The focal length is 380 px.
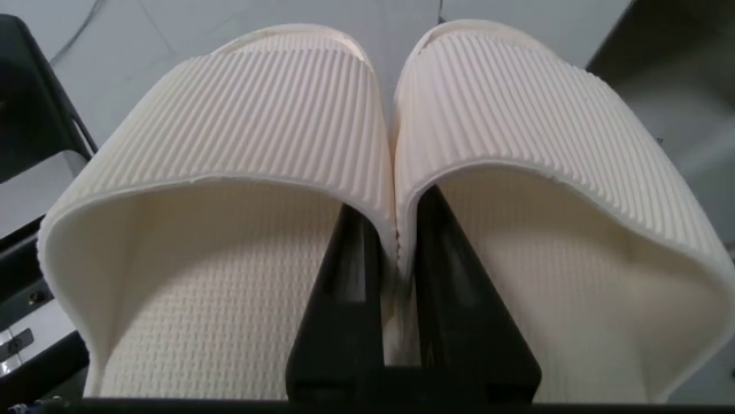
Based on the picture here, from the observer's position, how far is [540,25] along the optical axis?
42.9cm
